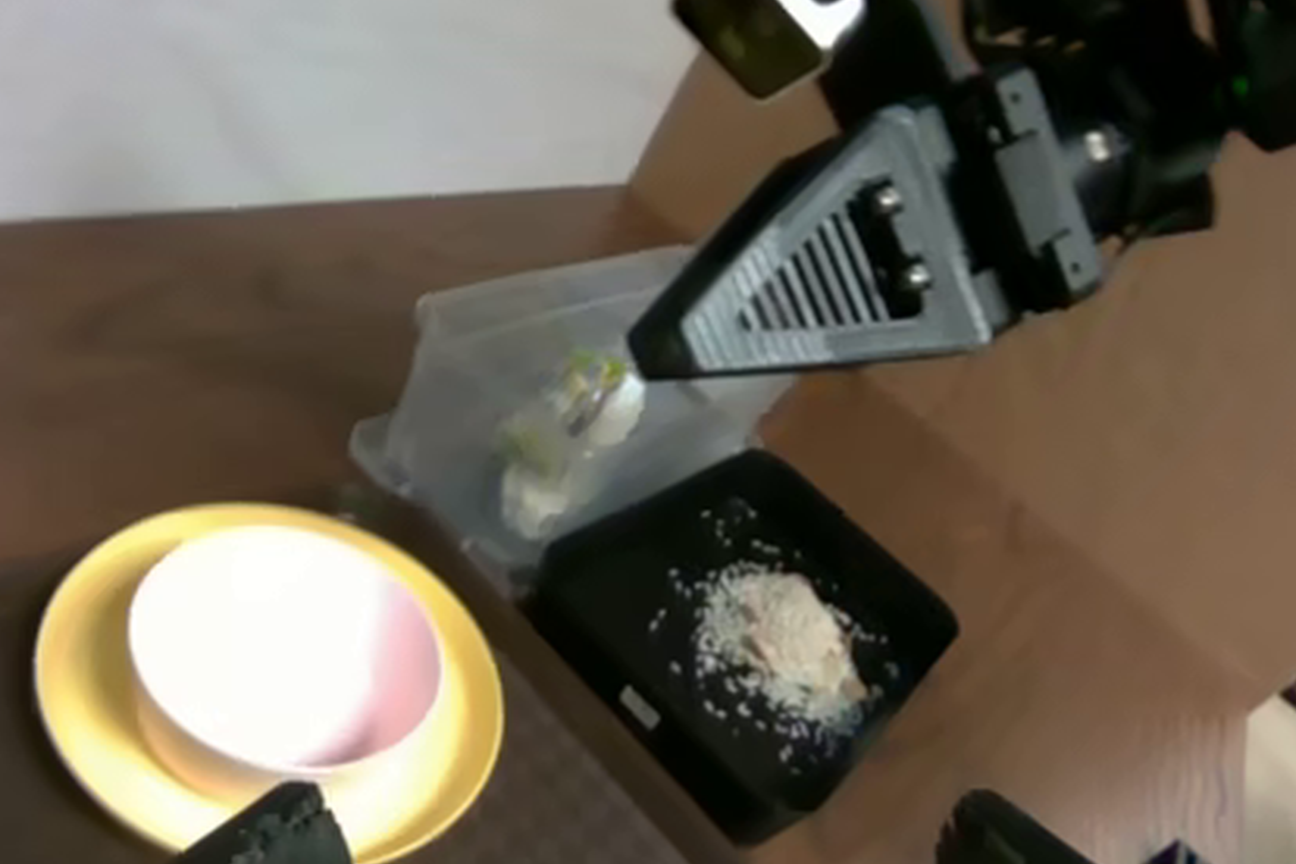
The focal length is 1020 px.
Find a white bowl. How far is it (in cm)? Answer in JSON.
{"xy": [289, 658], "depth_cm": 42.9}
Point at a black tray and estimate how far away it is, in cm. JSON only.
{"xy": [740, 511], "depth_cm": 72.2}
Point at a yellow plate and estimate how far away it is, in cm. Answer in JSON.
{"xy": [392, 821], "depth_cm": 40.9}
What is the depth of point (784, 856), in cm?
50.2
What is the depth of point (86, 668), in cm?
37.9
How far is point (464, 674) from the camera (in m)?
0.473
